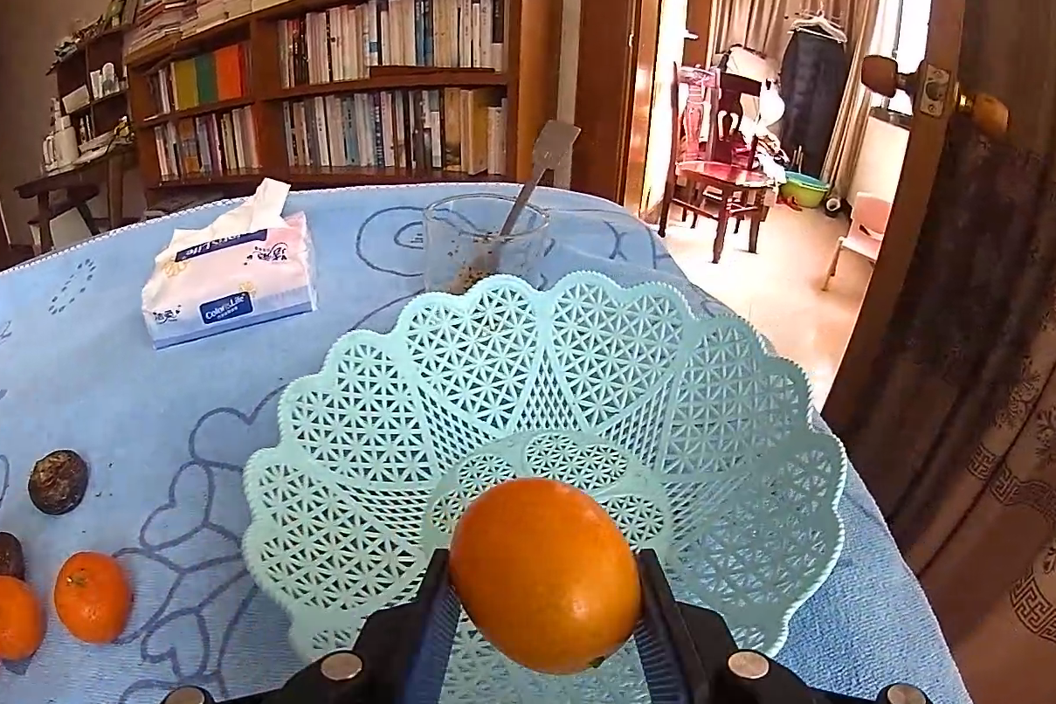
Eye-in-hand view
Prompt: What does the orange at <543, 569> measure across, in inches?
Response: about 1.4 in

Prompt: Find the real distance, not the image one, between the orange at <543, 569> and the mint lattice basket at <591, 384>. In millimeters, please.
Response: about 169 mm

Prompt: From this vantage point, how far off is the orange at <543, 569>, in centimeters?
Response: about 9.9 cm

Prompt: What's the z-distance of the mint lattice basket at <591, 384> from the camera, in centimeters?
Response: about 25.9 cm

